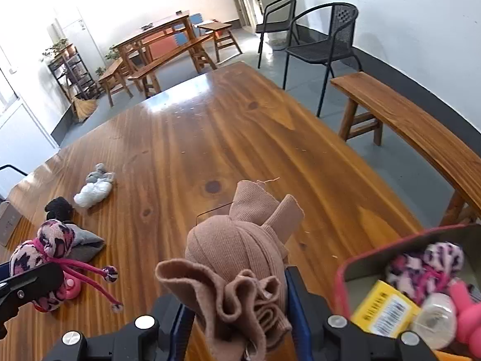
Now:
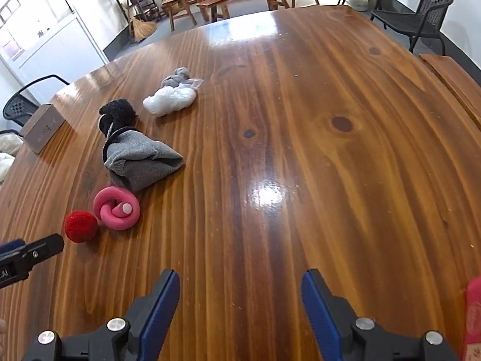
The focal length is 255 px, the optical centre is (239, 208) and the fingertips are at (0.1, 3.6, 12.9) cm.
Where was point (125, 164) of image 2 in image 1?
[65, 251]
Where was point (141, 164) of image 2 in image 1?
[75, 249]
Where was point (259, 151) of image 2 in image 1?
[153, 225]
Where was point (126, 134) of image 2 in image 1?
[64, 227]
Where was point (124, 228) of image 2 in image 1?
[71, 297]
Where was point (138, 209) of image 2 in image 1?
[78, 282]
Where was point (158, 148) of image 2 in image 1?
[84, 235]
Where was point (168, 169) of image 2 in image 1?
[94, 250]
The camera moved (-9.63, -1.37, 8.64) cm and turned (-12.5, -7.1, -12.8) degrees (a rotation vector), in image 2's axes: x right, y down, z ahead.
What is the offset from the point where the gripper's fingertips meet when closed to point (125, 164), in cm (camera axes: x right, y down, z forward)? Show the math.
Same point in image 1: (65, 251)
Lens distortion: too large to triangulate
Estimated depth: about 25.2 cm
Right of the camera: about -12.2 cm
Down from the camera: about -4.8 cm
Offset = (right, down, depth) - fingertips = (-12.2, -4.8, 25.2) - (0.1, 3.6, 12.9) = (-12.3, -8.4, 12.3) cm
Is that point where the fingertips would close? no
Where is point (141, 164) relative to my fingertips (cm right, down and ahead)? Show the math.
Same point in image 1: (75, 249)
Lens distortion: too large to triangulate
Estimated depth: about 25.9 cm
Right of the camera: about -10.6 cm
Down from the camera: about -4.8 cm
Offset = (right, down, depth) - fingertips = (-10.6, -4.8, 25.9) - (0.1, 3.6, 12.9) = (-10.7, -8.4, 13.0) cm
Is that point where the fingertips would close? no
